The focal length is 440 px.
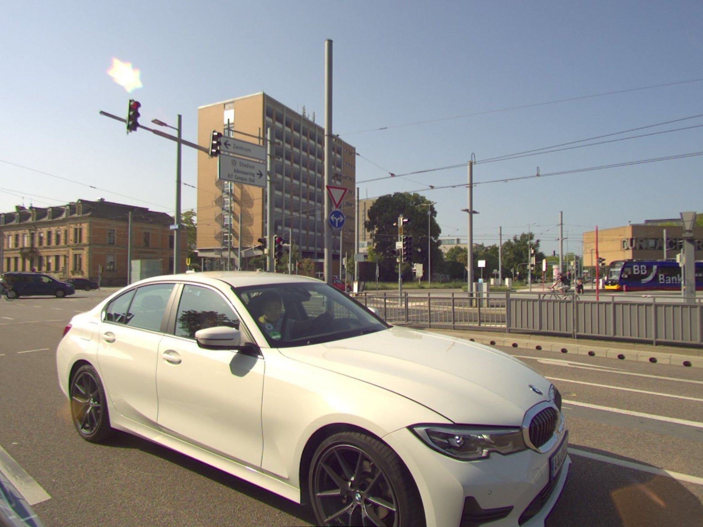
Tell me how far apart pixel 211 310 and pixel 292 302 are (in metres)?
0.84

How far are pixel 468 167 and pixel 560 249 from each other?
21385 millimetres

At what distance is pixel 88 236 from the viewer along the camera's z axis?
6791cm

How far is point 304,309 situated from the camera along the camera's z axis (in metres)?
4.37

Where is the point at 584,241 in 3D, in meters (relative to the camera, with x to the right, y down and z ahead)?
(32.52, -3.03, 62.32)

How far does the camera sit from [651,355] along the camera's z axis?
27.1ft

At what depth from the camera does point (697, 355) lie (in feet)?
26.7

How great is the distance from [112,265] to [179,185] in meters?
60.0

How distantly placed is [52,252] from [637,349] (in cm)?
8624

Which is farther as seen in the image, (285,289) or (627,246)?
(627,246)

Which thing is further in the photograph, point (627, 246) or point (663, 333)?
point (627, 246)

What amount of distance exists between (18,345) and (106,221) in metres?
70.1

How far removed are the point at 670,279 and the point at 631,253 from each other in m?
7.39

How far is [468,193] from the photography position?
22534 mm

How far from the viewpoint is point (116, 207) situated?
7531 centimetres

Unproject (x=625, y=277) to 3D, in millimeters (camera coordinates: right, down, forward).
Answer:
(28823, 1416, 46997)

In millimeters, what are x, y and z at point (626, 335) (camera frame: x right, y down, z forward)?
(5566, 1420, 9029)

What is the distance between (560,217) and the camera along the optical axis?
39.5 metres

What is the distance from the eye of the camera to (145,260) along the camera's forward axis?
76.2 meters

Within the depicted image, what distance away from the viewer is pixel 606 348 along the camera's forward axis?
29.4 ft

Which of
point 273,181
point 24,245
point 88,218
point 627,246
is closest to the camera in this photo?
point 273,181

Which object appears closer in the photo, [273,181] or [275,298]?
[275,298]

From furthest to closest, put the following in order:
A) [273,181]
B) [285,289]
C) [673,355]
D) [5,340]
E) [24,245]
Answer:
1. [24,245]
2. [273,181]
3. [5,340]
4. [673,355]
5. [285,289]
